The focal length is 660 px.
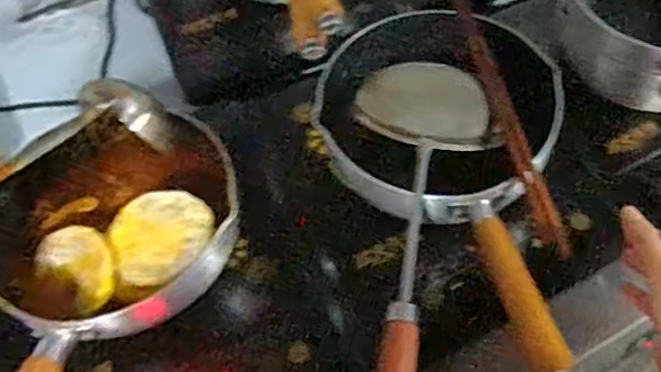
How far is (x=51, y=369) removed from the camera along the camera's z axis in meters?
0.505

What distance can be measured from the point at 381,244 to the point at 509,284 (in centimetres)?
16.4

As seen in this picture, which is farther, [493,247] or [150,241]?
[150,241]

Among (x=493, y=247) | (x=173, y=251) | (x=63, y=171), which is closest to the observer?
(x=493, y=247)

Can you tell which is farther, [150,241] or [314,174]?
[314,174]

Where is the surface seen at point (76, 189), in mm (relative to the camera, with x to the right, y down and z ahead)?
(-214, 1, 614)

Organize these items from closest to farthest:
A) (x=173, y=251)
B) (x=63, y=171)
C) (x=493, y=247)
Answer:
(x=493, y=247)
(x=173, y=251)
(x=63, y=171)

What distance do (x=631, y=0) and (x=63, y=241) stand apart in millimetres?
586

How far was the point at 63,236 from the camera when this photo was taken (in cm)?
58.5

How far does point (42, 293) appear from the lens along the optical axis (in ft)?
1.940

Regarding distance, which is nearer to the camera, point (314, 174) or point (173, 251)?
point (173, 251)

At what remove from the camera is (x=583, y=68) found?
66.1 cm

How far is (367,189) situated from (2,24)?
0.598 metres

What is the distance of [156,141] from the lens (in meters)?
0.506

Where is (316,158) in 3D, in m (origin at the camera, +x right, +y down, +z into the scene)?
(-0.011, -0.028, 0.660)

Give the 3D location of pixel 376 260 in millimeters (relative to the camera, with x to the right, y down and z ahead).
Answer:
(44, 68, 611)

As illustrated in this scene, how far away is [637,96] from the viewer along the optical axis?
0.633 m

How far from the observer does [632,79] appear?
631mm

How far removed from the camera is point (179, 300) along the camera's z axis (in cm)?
55.9

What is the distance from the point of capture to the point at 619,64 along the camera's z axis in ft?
2.080

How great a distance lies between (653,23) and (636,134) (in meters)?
0.120

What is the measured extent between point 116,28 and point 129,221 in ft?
1.415

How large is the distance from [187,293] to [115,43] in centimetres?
45.7
